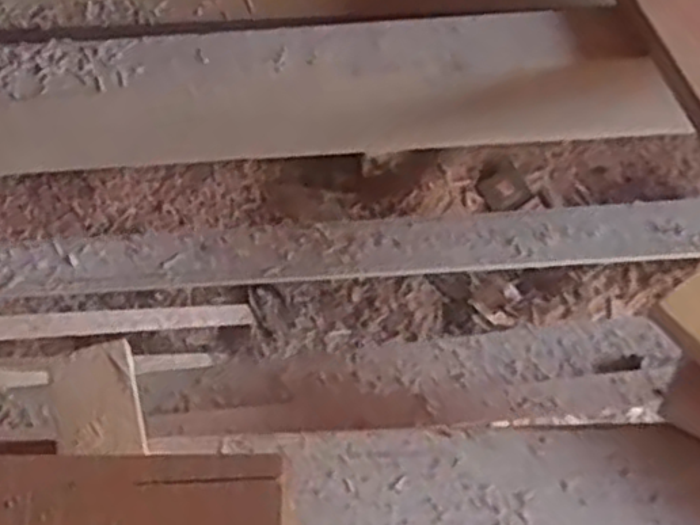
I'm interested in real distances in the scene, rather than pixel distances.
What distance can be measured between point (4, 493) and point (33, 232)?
2.673 ft

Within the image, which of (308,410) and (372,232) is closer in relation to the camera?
(308,410)

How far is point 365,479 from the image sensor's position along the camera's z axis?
2.215 feet

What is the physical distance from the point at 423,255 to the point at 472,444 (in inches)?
8.75

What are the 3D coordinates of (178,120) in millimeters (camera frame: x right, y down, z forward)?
(-158, -131, 799)

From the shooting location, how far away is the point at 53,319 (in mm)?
1045

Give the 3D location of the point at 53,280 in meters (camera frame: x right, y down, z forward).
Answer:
(-0.280, 0.017, 0.809)

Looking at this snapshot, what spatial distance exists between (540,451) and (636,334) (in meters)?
0.206

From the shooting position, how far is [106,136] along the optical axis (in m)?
0.799

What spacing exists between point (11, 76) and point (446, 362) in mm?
470

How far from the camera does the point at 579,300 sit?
1.299 m

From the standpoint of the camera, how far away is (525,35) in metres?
0.814

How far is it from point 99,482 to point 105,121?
1.186 feet

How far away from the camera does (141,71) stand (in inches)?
30.41

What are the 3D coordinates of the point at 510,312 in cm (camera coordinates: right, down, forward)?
(21.6, 6.8, 130.2)

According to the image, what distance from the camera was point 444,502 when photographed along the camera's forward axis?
2.220ft

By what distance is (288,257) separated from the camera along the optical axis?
2.760 ft

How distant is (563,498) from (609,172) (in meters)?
0.776

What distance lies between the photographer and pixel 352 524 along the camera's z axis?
0.661 m
